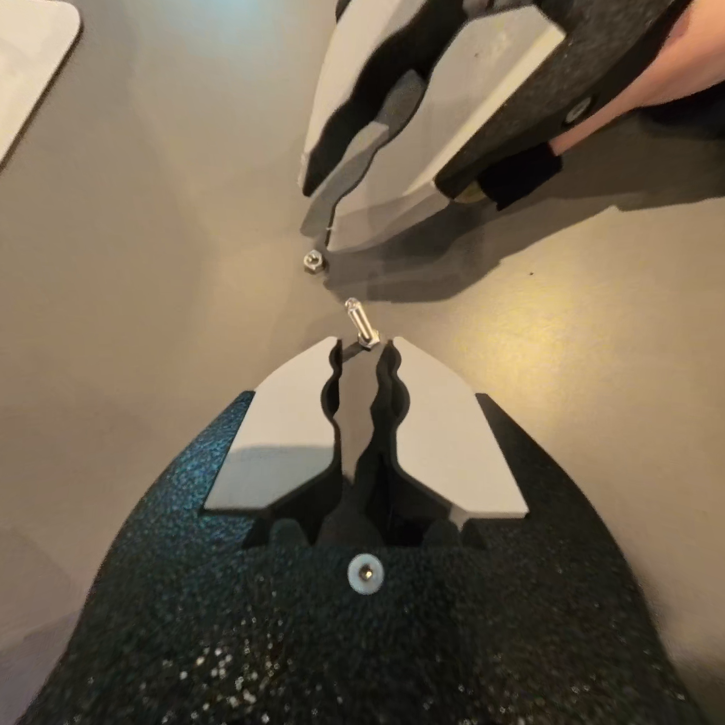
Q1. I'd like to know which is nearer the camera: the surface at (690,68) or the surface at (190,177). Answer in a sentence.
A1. Looking at the surface at (690,68) and the surface at (190,177), what sits nearer the lens is the surface at (690,68).

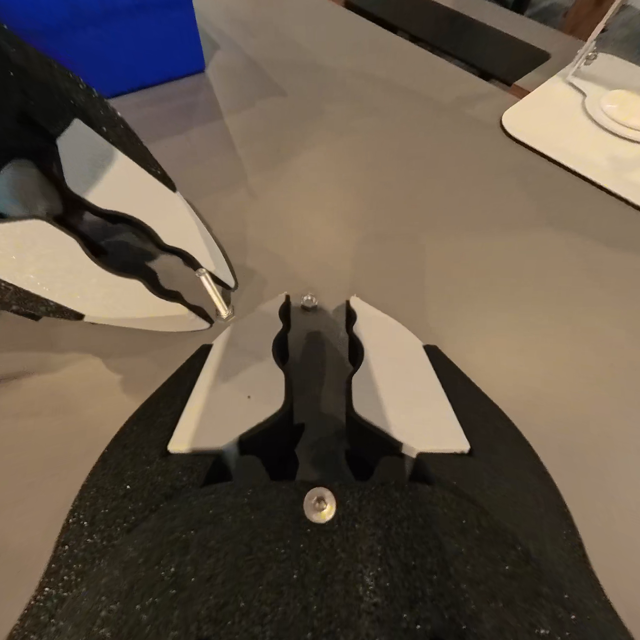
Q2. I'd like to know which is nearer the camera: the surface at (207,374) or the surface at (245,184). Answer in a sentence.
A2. Looking at the surface at (207,374) and the surface at (245,184), what sits nearer the lens is the surface at (207,374).

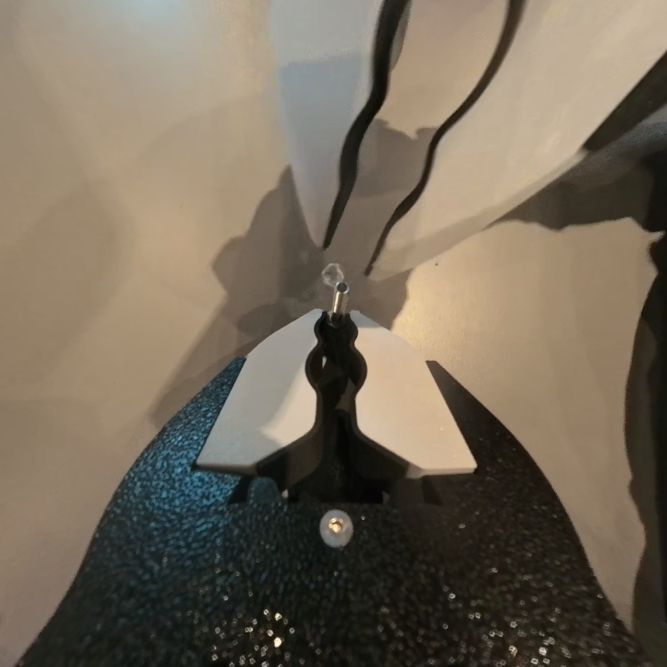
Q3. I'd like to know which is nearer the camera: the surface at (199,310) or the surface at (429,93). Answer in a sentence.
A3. Looking at the surface at (199,310) and the surface at (429,93), what sits nearer the lens is the surface at (199,310).

